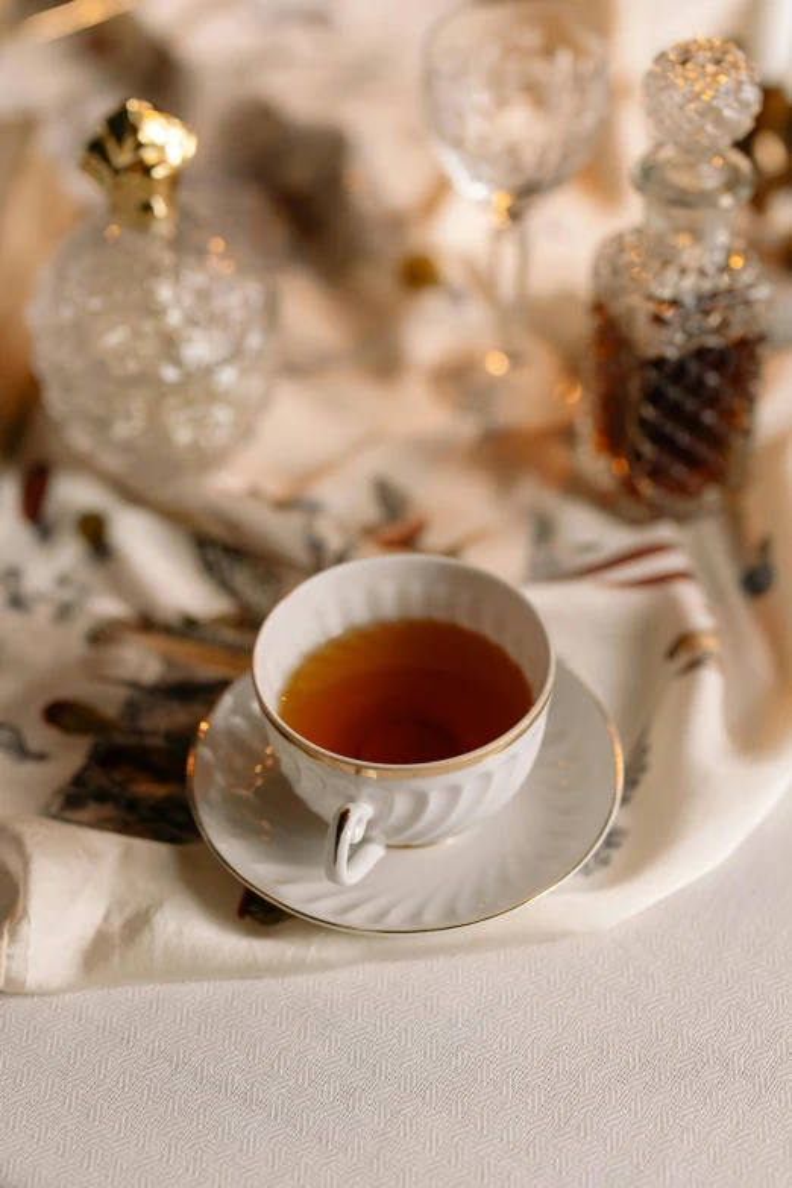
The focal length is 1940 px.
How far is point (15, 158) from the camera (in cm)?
88.3
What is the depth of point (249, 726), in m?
0.70
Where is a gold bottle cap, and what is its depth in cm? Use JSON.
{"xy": [140, 163], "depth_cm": 75.4}
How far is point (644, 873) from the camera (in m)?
0.67
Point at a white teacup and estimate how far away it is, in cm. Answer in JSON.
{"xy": [384, 785], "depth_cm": 62.3}
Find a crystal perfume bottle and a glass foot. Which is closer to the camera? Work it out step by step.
Crystal perfume bottle: pixel (680, 298), depth ≈ 77.3 cm
Glass foot: pixel (512, 387), depth ≈ 89.6 cm
Compare the depths: 77.3 < 89.6
Answer: crystal perfume bottle
